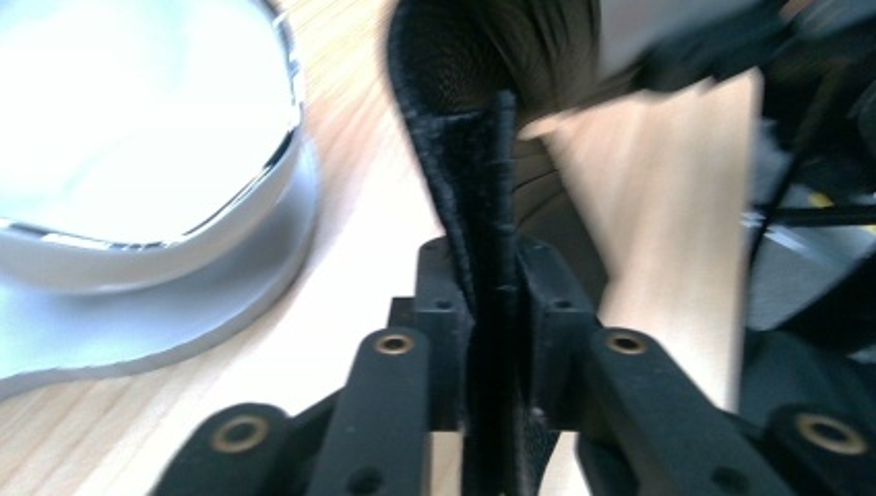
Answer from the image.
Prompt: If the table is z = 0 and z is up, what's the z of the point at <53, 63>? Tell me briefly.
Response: It's 0.055 m up.

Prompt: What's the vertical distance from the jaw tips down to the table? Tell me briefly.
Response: The tips are 0.101 m up.

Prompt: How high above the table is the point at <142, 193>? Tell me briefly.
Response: It's 0.016 m up.

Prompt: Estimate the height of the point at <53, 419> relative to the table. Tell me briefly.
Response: Its height is 0.000 m.

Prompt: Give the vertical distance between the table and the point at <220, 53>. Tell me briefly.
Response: It's 0.058 m up.

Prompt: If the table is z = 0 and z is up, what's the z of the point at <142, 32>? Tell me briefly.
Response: Its height is 0.060 m.

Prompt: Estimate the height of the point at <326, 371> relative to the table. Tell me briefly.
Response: It's 0.000 m up.

